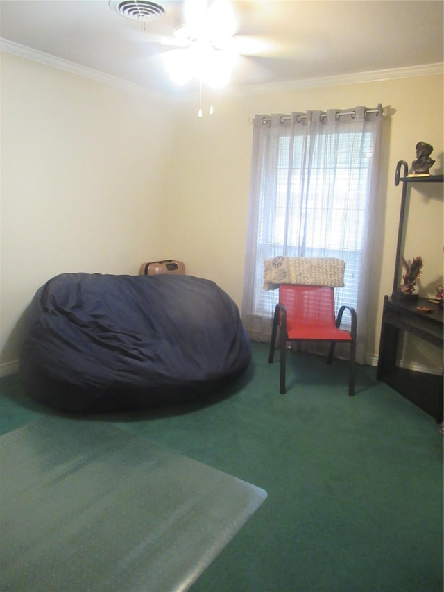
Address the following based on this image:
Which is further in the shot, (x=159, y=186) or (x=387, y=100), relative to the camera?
(x=159, y=186)

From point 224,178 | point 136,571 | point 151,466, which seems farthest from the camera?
point 224,178

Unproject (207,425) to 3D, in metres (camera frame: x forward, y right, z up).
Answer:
(2.67, -0.09, -0.82)

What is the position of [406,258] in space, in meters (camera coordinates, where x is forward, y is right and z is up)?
(3.50, 1.52, 0.31)

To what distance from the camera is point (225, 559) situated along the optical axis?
169cm

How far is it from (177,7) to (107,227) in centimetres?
210

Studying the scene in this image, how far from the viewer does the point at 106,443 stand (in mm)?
2414

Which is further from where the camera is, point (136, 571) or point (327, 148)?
point (327, 148)

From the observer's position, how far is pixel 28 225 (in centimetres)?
330

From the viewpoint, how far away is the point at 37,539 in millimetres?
1757

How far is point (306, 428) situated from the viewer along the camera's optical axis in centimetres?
269

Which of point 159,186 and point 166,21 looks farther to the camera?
point 159,186

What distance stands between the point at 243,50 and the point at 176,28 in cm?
69

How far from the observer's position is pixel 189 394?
2.84m

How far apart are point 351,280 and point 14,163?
2.87m

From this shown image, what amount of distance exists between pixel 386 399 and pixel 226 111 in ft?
9.86

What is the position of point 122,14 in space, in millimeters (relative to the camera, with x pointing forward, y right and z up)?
(2379, -558, 1574)

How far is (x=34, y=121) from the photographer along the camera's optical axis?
324cm

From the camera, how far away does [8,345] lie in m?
3.32

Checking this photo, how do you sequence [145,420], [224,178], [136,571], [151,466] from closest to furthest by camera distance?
[136,571]
[151,466]
[145,420]
[224,178]

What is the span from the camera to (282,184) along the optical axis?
155 inches

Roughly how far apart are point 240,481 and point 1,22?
3.06 m

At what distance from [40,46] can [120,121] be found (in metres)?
1.02
